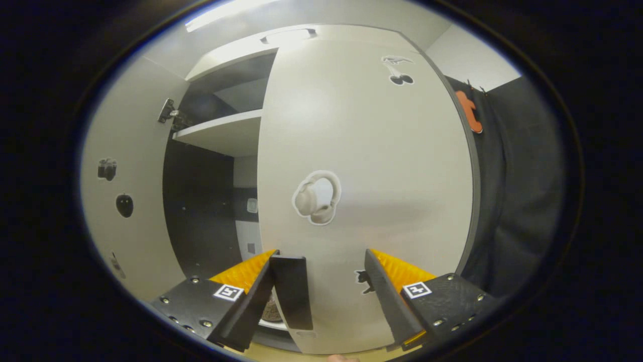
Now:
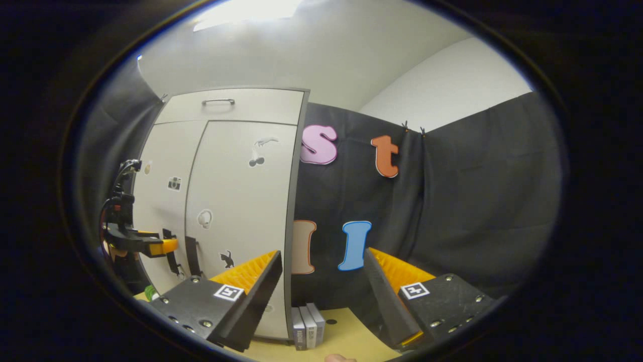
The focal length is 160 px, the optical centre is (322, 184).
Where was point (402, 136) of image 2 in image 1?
[471, 93]
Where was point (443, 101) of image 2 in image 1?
out of view
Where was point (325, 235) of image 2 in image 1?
hidden
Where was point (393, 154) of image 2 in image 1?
[472, 109]
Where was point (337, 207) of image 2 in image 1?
hidden
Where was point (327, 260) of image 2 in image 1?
hidden
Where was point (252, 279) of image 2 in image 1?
on the gripper
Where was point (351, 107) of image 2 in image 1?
hidden
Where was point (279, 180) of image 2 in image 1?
[445, 109]
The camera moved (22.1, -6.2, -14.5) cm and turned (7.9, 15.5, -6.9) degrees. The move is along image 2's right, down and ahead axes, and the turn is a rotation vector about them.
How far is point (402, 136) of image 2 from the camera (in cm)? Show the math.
In image 1: (471, 93)
Lens distortion: too large to triangulate
Estimated depth ≈ 84.5 cm
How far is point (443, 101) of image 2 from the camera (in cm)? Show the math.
In image 1: out of view, so can't triangulate
Estimated depth ≈ 78.2 cm
